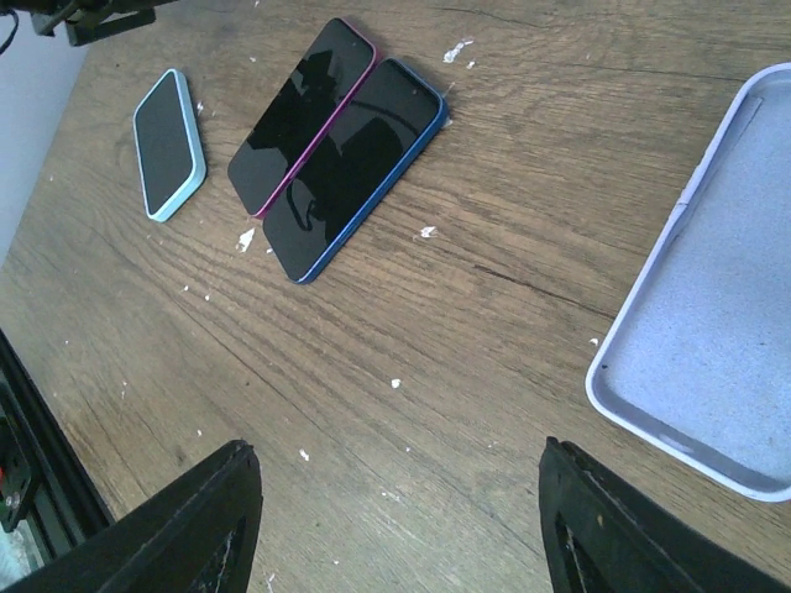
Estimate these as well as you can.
| true length of the blue-edged phone at (x=397, y=111) | 5.8 inches |
| estimated depth of the phone case at (x=195, y=178) | 16.1 inches |
